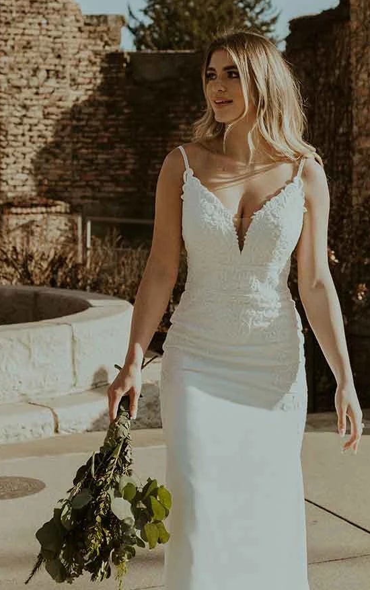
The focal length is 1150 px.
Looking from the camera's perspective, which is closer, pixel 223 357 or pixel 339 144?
pixel 223 357

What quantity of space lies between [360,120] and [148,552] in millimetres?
5713

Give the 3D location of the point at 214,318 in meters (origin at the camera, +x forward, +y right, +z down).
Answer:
(3.18, 0.08, 0.06)

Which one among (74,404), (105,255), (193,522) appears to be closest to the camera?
(193,522)

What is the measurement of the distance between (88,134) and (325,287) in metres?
15.5

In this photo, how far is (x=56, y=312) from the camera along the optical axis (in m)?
8.41

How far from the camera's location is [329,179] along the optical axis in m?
10.3

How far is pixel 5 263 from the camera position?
1076 cm

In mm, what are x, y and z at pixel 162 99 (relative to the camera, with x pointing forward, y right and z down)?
(18577, -367, -3183)

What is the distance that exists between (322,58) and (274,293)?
25.7 feet

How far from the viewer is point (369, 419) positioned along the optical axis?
7.88 meters

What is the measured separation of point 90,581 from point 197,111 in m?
14.1

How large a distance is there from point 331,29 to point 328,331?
7.69 meters

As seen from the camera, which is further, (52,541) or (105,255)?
(105,255)

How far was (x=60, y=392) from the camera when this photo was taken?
735 centimetres

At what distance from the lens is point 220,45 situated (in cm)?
328

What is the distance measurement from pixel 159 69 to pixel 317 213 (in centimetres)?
1555

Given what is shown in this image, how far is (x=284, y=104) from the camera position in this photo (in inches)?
129

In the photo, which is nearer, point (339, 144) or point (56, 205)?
point (339, 144)

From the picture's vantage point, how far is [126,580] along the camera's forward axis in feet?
15.5

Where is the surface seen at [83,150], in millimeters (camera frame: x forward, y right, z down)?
(18436, -1625, -2316)

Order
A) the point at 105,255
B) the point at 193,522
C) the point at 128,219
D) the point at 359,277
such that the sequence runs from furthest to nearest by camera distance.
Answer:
the point at 128,219, the point at 105,255, the point at 359,277, the point at 193,522

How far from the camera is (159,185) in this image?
335 centimetres
